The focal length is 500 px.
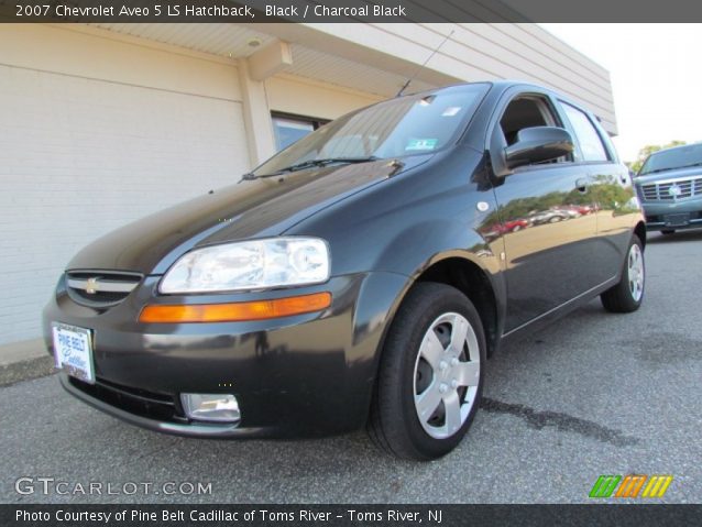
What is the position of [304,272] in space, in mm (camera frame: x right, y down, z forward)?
(-148, 28, 1569)

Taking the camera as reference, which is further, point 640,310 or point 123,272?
point 640,310

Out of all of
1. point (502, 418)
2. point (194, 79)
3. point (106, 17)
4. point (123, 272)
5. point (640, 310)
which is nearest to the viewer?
point (123, 272)

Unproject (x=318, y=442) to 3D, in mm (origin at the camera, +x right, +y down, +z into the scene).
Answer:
(-139, 768, 2130)

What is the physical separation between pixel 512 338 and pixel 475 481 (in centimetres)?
78

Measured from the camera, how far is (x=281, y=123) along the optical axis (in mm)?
7537

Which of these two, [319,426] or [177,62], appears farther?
[177,62]

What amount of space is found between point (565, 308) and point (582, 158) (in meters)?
1.06

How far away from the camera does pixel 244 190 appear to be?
238 centimetres

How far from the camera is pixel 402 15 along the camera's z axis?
7.31 meters

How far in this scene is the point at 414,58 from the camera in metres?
7.39

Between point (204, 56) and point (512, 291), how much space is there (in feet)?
18.5

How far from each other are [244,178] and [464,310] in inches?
64.8

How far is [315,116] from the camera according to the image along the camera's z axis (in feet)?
26.2

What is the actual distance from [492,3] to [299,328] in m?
10.4

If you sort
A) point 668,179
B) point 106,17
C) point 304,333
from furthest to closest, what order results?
point 668,179, point 106,17, point 304,333

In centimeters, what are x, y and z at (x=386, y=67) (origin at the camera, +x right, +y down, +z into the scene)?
(54, -297, 754)

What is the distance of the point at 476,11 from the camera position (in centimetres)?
939

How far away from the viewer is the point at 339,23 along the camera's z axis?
613 cm

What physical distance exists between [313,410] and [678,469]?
1315mm

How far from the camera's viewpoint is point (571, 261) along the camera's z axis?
2.80m

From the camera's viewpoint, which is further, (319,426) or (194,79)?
(194,79)

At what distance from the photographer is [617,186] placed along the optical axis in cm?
357
